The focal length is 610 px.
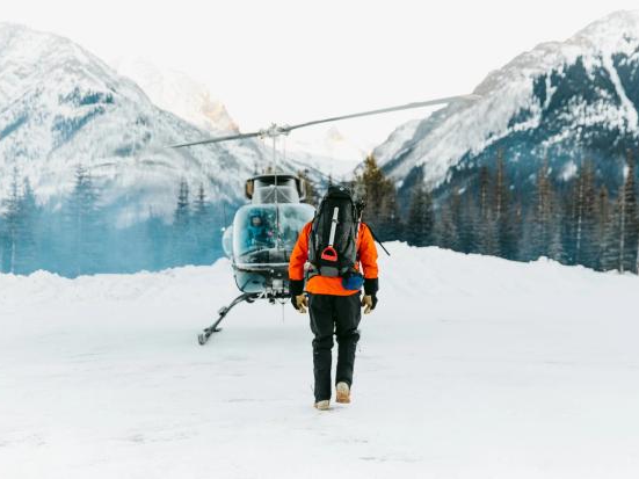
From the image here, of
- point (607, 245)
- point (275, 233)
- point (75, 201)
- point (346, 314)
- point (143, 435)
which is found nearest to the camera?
point (143, 435)

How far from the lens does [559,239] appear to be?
195 feet

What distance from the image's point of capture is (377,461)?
399 cm

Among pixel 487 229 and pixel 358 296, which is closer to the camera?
pixel 358 296

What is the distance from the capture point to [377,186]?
63607mm

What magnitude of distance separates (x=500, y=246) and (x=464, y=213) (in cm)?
466

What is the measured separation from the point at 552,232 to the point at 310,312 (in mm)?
59086

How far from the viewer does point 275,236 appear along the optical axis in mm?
10825

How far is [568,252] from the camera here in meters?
61.5

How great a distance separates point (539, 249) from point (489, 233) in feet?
19.5

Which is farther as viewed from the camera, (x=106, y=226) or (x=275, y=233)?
(x=106, y=226)

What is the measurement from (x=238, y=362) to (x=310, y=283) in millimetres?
3124

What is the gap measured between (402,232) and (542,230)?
1405 centimetres

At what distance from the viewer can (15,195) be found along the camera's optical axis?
185 feet

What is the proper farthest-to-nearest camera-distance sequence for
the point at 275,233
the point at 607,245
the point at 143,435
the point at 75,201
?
the point at 75,201 → the point at 607,245 → the point at 275,233 → the point at 143,435

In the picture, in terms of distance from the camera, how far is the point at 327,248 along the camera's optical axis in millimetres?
5861

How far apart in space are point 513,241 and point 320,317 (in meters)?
57.9

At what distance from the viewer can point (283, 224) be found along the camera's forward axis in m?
10.8

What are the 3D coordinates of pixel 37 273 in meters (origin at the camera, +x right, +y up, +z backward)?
(-10.29, -1.23, -22.01)

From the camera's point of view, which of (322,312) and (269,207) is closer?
(322,312)

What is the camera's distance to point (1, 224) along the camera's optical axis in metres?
59.1

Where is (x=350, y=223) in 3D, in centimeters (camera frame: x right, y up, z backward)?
(31, 16, -597)

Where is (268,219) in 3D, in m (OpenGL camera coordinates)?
(-0.91, 0.35, -10.86)
